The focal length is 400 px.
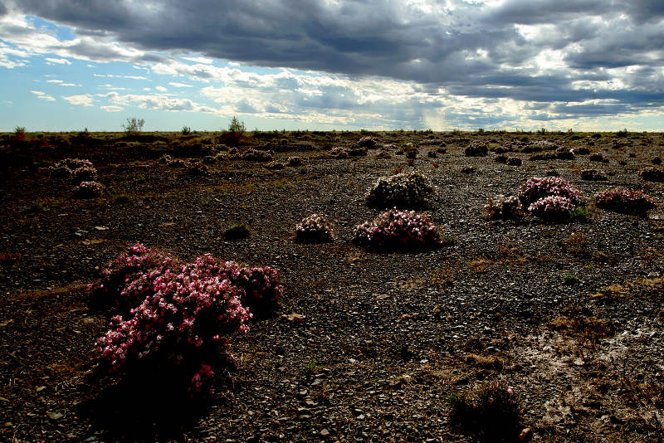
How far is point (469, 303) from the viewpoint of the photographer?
865cm

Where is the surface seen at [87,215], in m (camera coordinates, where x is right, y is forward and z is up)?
(-9.97, 16.47, 0.25)

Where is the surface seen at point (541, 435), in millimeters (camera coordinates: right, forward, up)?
(2608, 5023, -2670)

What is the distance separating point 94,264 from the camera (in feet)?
36.8

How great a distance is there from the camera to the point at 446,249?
484 inches

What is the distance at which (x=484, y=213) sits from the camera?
622 inches

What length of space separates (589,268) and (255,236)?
32.8ft

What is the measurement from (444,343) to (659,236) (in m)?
9.30

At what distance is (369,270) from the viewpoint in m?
10.9

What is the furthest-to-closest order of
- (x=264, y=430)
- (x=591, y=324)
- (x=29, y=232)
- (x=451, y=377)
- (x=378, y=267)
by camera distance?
(x=29, y=232)
(x=378, y=267)
(x=591, y=324)
(x=451, y=377)
(x=264, y=430)

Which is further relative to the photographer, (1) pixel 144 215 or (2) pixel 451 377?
(1) pixel 144 215

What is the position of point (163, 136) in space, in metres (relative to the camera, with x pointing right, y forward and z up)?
(-23.90, 57.12, 12.04)

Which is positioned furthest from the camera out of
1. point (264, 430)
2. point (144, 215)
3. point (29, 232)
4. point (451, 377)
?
point (144, 215)

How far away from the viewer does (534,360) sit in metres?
6.65

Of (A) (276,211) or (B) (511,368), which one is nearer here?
(B) (511,368)

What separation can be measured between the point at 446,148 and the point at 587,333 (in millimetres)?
38603

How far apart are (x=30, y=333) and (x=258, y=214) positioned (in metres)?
10.3

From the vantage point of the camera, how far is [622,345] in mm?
6812

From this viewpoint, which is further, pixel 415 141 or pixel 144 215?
pixel 415 141

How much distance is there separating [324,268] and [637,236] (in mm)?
9517

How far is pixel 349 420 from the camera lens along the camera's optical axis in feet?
17.8

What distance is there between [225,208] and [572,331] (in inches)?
559

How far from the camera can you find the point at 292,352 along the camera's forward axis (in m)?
7.19
